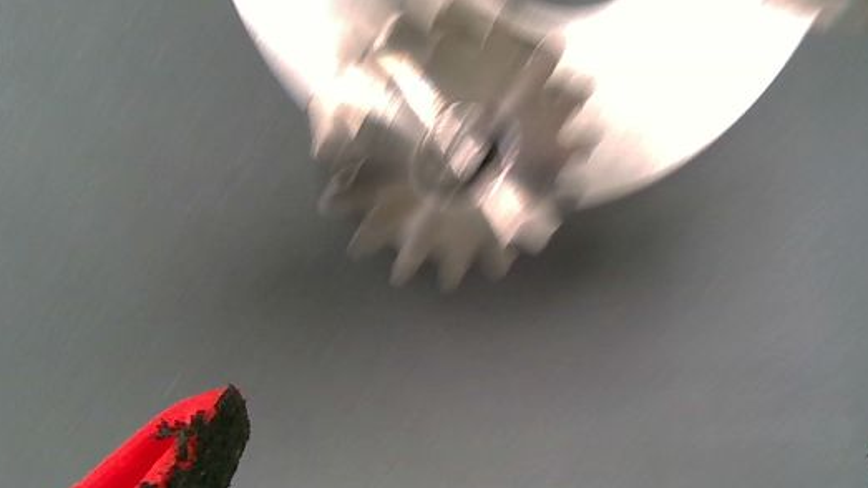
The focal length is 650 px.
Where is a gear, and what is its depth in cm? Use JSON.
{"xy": [443, 145], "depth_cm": 11.1}
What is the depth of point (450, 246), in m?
0.118
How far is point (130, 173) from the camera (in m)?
0.135
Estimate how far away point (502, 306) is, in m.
0.175
